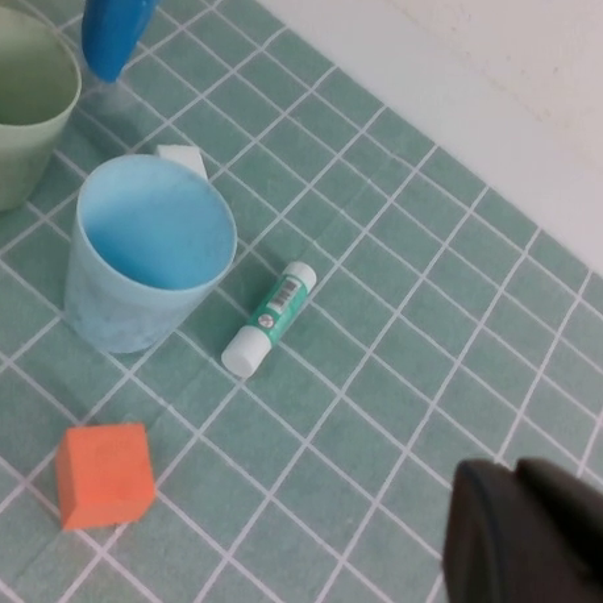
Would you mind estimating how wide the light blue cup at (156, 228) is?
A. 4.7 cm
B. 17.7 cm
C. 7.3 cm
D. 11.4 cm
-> C. 7.3 cm
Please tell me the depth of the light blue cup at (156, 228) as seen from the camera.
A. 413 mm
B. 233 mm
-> A. 413 mm
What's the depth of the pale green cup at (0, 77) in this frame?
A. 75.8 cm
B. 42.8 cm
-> B. 42.8 cm
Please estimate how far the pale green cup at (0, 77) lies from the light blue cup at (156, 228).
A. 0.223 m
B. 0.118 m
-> B. 0.118 m
